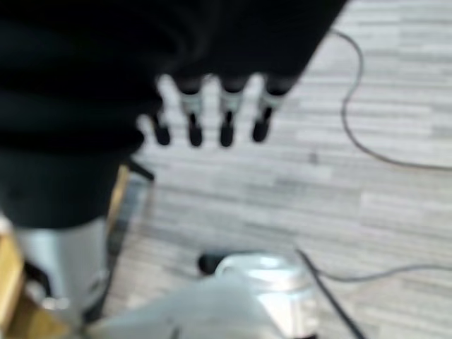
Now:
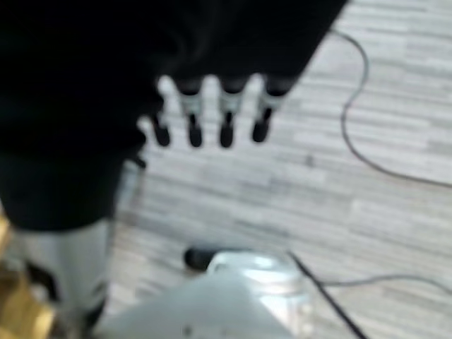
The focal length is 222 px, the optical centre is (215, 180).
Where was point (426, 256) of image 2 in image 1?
[443, 244]
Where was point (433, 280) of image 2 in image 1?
out of view
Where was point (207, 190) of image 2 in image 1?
[214, 196]
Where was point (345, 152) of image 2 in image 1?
[349, 146]
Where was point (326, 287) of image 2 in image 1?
[343, 283]
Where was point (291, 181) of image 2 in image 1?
[297, 179]
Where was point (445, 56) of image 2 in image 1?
[441, 41]
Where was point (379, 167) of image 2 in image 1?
[385, 157]
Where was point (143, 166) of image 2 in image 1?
[151, 178]
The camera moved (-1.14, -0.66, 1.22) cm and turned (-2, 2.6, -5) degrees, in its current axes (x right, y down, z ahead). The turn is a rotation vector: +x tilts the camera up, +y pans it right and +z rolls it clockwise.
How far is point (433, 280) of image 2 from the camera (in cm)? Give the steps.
Match in image 1: out of view, so can't triangulate
Estimated depth ≈ 48.1 cm
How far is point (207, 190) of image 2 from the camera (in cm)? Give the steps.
Match in image 1: (214, 196)
Lens distortion: small
Corrected for the turn = (214, 196) rotated by (2, -2.6, 5) degrees = (203, 188)
Shift in x = 203 - 207 = -4 px, too small to triangulate
Estimated depth ≈ 64.6 cm
